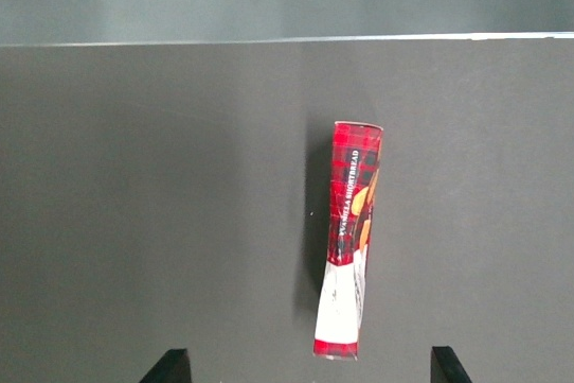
Shift needed to aim at the box at <347, 240>, excluding any forward motion? In metres, please.
right 0.02, up 0.00
How far into the scene is the box at <347, 240>, counting from the camera? In metres, please. Digits only.
0.35
